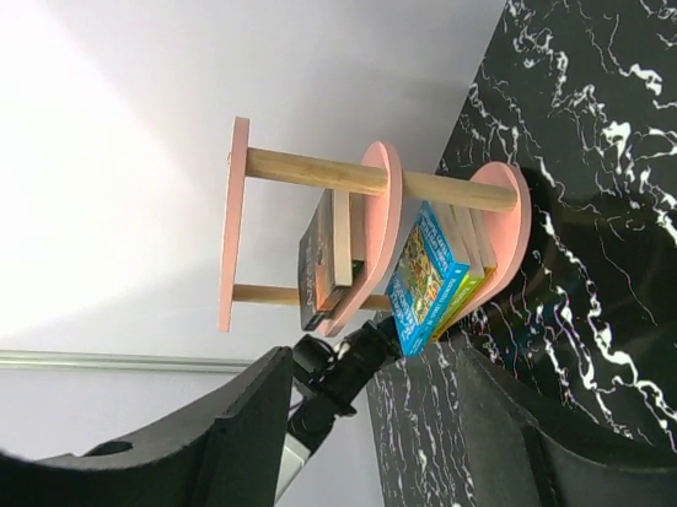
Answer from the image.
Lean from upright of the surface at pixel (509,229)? 88 degrees
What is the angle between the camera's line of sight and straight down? 78 degrees
